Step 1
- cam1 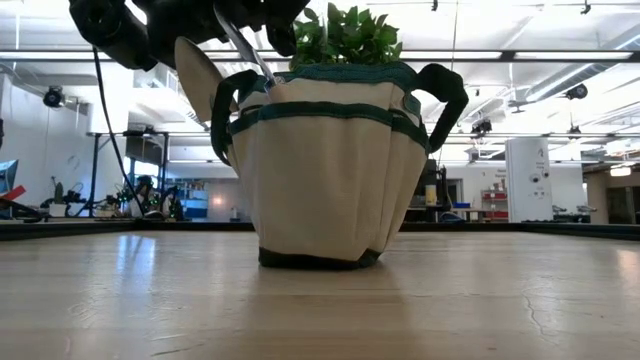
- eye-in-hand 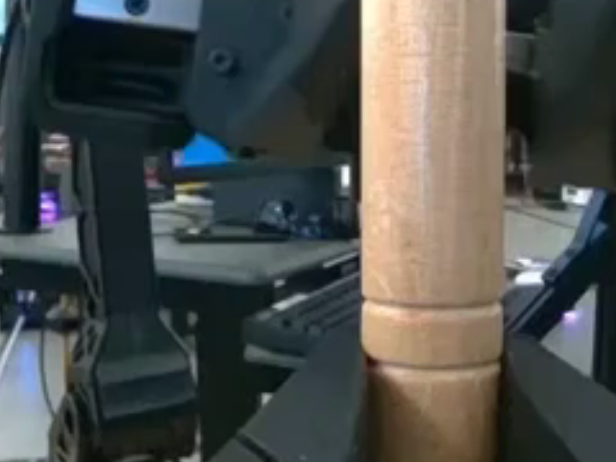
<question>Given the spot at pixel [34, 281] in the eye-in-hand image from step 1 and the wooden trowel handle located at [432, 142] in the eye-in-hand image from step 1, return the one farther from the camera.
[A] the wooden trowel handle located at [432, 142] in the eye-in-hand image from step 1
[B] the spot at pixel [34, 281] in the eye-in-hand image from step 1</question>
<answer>[B]</answer>
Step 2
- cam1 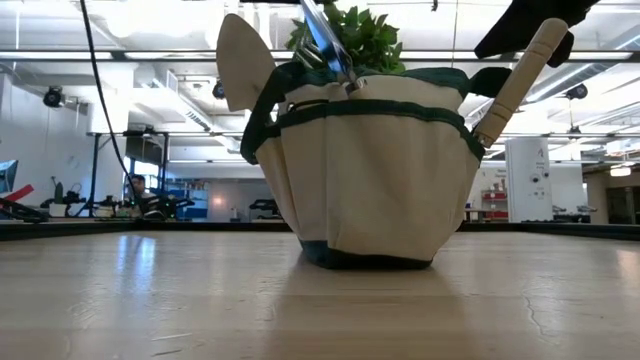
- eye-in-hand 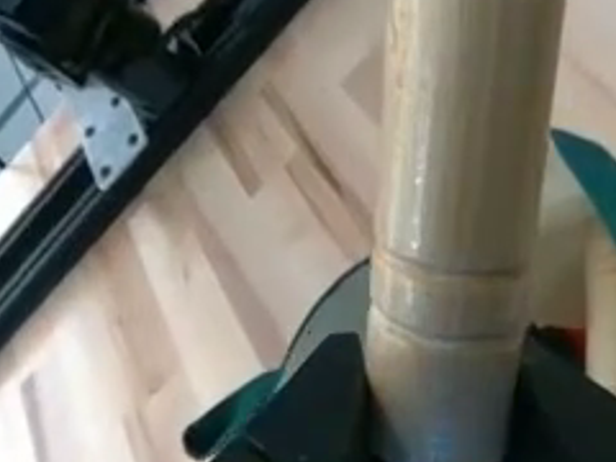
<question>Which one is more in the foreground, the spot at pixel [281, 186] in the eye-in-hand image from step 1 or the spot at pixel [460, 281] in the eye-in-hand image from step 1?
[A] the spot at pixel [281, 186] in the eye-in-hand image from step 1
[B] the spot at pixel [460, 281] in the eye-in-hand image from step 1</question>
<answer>[B]</answer>
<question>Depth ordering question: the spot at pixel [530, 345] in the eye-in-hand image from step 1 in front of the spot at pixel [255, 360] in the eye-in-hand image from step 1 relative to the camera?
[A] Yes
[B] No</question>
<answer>[A]</answer>
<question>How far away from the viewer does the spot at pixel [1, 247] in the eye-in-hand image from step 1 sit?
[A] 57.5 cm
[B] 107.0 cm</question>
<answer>[B]</answer>
